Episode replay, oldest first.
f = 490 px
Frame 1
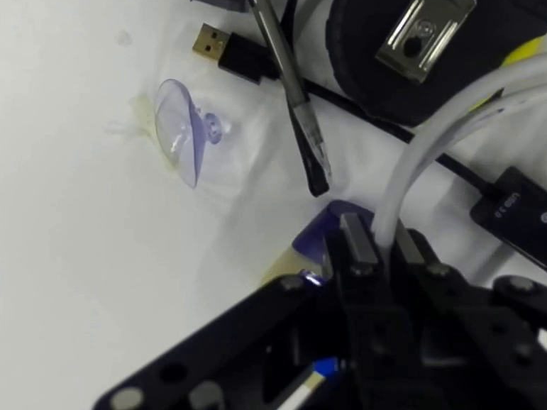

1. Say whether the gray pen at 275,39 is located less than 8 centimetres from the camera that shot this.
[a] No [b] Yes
a
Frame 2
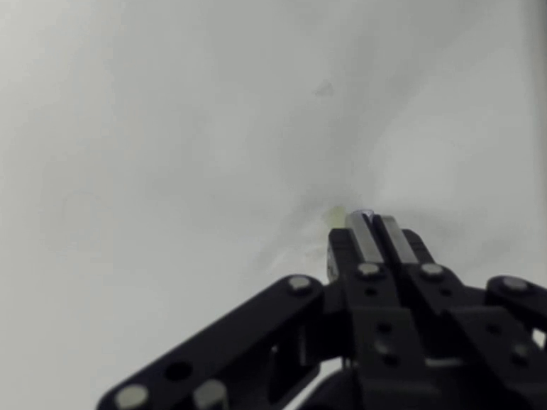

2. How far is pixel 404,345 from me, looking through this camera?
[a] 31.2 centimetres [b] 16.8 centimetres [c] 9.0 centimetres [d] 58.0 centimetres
c
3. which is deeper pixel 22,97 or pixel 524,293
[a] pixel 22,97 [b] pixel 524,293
a
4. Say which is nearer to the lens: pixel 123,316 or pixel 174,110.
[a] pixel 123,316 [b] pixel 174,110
b
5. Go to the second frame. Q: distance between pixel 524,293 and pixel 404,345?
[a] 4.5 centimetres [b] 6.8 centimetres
a
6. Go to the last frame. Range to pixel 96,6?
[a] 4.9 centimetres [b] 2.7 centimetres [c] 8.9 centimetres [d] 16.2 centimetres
d
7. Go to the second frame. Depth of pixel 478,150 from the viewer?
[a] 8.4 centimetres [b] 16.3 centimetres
b
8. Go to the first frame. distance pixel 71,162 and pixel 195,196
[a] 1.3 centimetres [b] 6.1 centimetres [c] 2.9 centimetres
b
